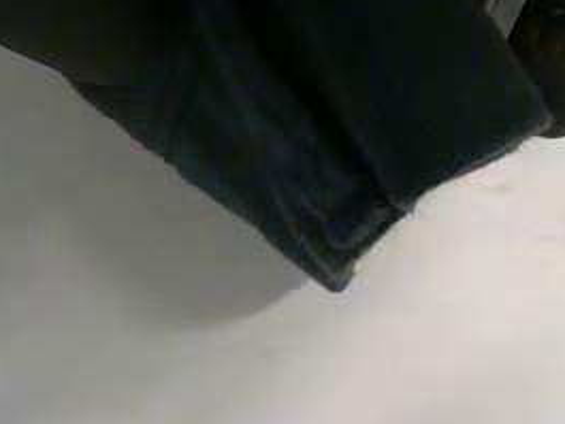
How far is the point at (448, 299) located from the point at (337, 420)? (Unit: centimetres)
4.3 cm or so.
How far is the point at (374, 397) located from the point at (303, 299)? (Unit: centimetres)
2.8 cm or so.
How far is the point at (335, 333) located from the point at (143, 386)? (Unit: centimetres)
4.6 cm or so.
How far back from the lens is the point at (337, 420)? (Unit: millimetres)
Roughly 190 mm.
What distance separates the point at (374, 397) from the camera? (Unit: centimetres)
Somewhere near 19.6 cm.
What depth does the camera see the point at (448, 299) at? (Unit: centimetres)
Depth: 21.1 cm.
